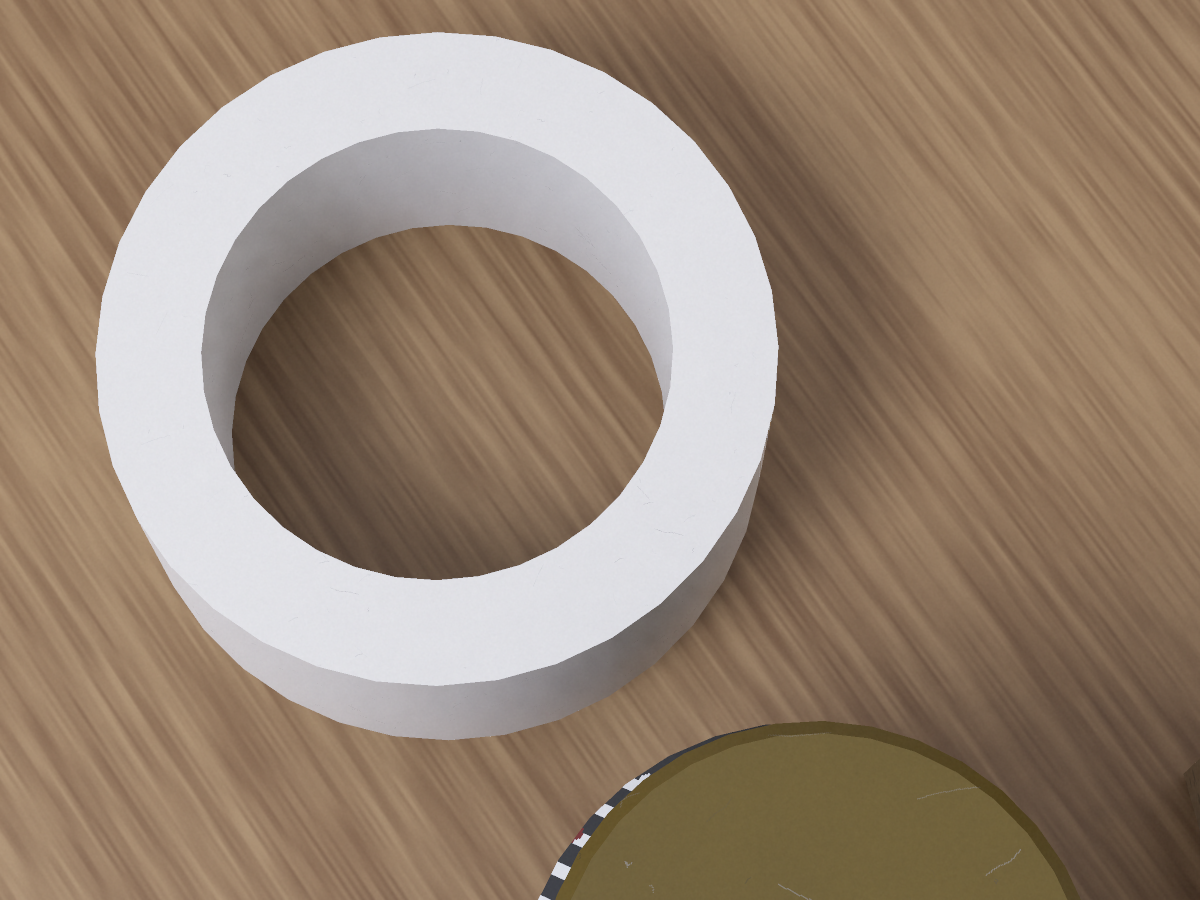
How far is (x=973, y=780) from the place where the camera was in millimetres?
430

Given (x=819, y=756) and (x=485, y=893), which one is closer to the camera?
(x=819, y=756)

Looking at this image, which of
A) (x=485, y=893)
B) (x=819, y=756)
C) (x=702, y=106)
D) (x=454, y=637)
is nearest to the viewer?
(x=819, y=756)

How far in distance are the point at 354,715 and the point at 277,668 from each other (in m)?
0.021

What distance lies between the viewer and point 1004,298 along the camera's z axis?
581 mm

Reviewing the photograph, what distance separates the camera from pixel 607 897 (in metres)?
0.425

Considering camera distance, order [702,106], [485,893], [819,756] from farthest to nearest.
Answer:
[702,106] > [485,893] > [819,756]

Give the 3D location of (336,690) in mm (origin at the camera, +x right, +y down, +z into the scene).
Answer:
(-43, 39, 531)

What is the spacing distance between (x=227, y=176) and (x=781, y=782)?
0.531 feet

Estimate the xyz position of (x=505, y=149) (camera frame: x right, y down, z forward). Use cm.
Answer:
(-1.6, -5.0, 54.3)

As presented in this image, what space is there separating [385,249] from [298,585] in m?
0.087

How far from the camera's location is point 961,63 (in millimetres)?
593

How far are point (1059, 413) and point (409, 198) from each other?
12.0 centimetres

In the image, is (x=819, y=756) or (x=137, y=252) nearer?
(x=819, y=756)

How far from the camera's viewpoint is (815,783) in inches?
16.91

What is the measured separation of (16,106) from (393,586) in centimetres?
13.2

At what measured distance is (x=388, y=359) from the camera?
22.74 inches

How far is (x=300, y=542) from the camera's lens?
51.9 cm

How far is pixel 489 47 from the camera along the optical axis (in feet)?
1.777

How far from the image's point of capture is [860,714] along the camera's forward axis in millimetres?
561

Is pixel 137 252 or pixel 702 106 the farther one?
pixel 702 106

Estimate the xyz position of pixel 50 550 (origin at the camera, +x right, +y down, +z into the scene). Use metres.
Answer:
(-0.095, 0.017, 0.568)

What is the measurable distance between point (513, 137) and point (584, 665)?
87 millimetres
